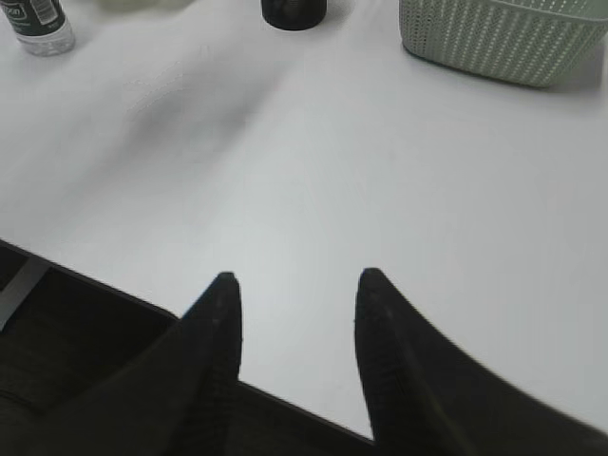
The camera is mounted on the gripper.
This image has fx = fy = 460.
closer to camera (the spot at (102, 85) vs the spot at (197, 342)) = the spot at (197, 342)
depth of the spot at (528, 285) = 34.2 cm
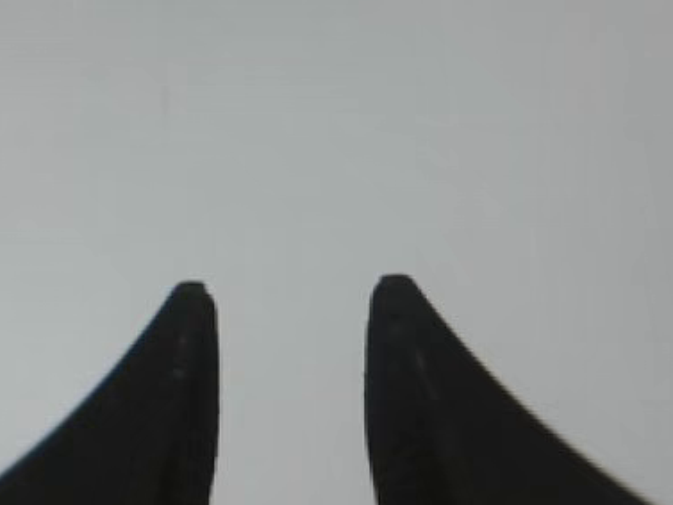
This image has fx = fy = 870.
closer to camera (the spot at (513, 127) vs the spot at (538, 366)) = the spot at (538, 366)
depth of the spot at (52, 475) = 7.5 cm
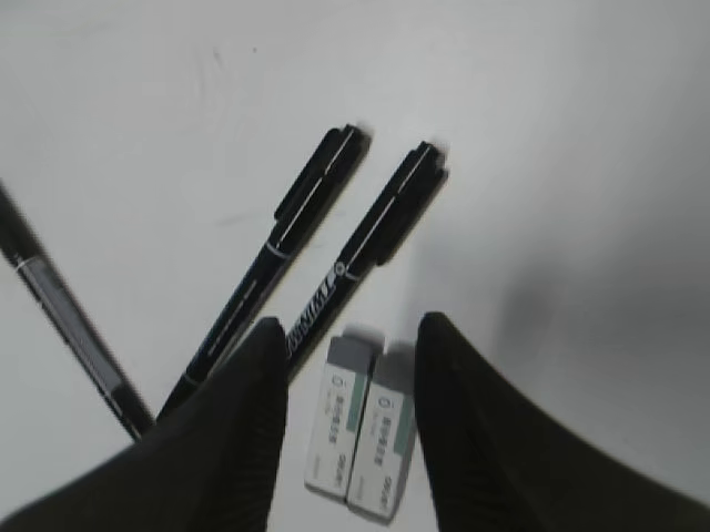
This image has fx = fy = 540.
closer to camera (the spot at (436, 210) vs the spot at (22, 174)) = the spot at (436, 210)
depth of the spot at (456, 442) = 8.7 cm
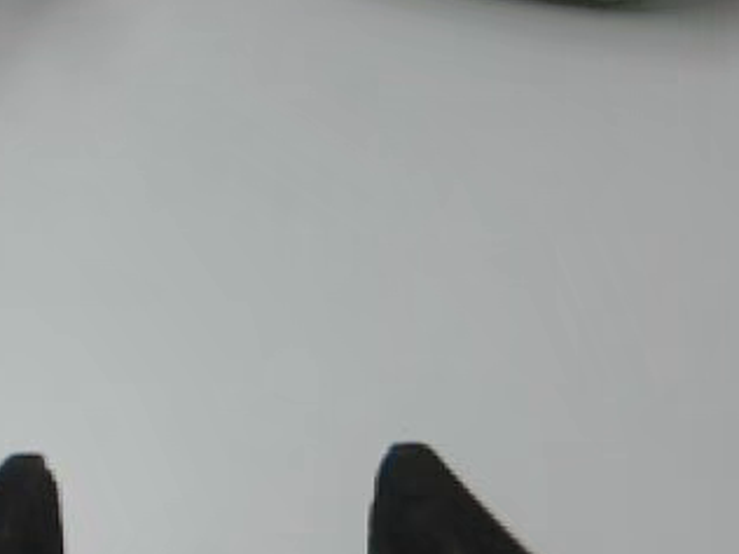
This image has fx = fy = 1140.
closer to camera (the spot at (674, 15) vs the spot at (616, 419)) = the spot at (616, 419)
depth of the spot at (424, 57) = 47.0 cm
